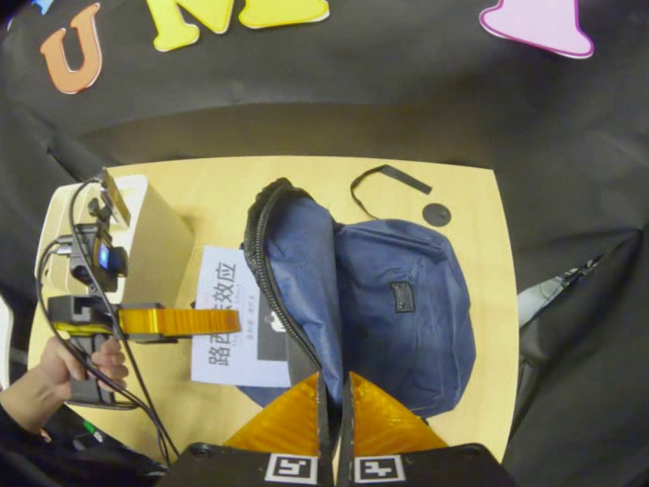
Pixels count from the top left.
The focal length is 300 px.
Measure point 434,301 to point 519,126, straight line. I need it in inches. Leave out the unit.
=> 15.2
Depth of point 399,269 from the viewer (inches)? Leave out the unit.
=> 17.1
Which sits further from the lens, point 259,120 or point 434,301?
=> point 259,120
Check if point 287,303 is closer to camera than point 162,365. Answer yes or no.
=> Yes
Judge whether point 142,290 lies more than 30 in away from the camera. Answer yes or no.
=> No
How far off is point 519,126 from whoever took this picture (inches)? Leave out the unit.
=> 15.9
